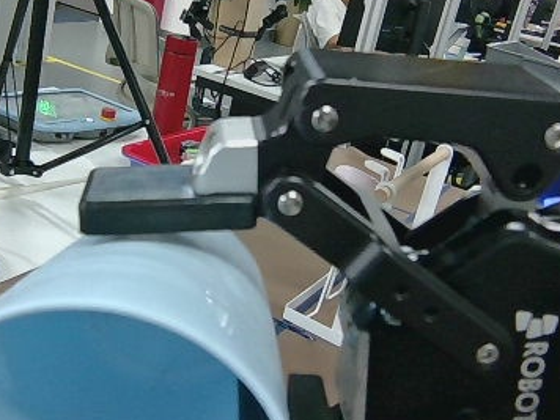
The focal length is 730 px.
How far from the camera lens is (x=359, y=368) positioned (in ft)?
0.578

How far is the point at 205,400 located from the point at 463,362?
6.9 centimetres

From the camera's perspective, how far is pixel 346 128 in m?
0.149

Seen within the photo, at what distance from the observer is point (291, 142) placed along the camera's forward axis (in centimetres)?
15.3

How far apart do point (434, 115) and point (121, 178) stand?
69mm

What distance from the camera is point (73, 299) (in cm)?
13.2

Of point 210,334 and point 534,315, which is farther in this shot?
point 534,315

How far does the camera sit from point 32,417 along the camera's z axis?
0.171 m

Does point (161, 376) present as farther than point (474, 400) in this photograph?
Yes

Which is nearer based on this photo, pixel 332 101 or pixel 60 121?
pixel 332 101

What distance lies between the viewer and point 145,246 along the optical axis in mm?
162

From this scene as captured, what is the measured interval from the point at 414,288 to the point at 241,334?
0.142 feet

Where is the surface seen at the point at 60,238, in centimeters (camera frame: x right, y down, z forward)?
(-30.1, 3.9, 99.0)

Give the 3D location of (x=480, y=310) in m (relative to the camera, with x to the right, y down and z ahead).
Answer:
(0.045, 0.023, 0.172)

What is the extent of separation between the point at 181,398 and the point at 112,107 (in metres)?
1.385

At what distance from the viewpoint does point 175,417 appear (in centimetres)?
19.3

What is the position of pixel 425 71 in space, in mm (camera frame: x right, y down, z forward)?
(32, -31, 162)

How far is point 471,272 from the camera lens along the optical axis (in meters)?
0.169

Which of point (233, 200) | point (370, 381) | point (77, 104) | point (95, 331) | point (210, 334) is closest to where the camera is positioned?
point (210, 334)

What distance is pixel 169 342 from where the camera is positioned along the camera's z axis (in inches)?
8.10

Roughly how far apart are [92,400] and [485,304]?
0.329 feet

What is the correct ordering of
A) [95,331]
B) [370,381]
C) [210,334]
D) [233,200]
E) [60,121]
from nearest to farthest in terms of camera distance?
[210,334], [233,200], [370,381], [95,331], [60,121]

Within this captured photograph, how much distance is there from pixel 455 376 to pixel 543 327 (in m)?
0.023
